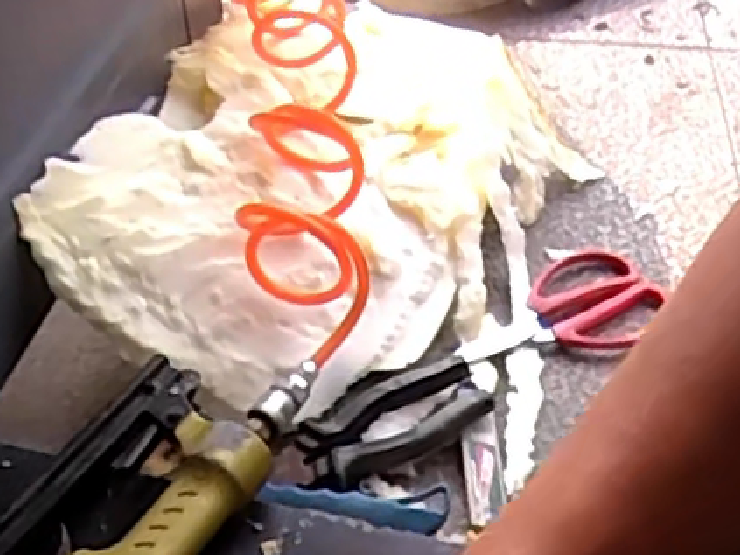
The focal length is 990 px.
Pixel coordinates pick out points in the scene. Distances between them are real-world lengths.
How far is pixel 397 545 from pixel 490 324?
0.749 feet

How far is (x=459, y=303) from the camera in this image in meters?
0.71

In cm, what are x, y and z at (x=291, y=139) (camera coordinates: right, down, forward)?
(-5.9, -10.3, 73.8)

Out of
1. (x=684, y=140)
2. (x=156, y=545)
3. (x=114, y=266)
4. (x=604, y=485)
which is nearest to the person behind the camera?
(x=604, y=485)

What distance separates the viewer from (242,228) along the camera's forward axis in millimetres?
653

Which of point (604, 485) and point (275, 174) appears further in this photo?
point (275, 174)

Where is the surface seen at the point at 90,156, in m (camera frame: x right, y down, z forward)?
(-0.183, -0.079, 0.642)

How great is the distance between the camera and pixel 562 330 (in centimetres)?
71.1

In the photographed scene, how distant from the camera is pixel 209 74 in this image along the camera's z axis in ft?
2.45

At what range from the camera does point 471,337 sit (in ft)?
2.36

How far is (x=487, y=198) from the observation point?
764 mm

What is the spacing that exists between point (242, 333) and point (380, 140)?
211 mm

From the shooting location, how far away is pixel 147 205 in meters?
0.64

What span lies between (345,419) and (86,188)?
222 millimetres

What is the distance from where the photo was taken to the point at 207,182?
68.1 cm

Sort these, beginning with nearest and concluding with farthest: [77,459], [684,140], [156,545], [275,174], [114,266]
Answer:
[156,545] < [77,459] < [114,266] < [275,174] < [684,140]

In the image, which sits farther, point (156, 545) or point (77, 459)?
point (77, 459)

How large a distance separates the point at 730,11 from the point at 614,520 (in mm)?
923

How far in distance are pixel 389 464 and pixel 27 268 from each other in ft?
0.84

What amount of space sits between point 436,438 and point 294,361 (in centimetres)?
10.4

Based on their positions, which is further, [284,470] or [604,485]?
[284,470]

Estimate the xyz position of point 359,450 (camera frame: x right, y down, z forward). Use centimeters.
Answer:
(-0.7, 10.8, 62.0)

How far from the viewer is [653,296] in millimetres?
744
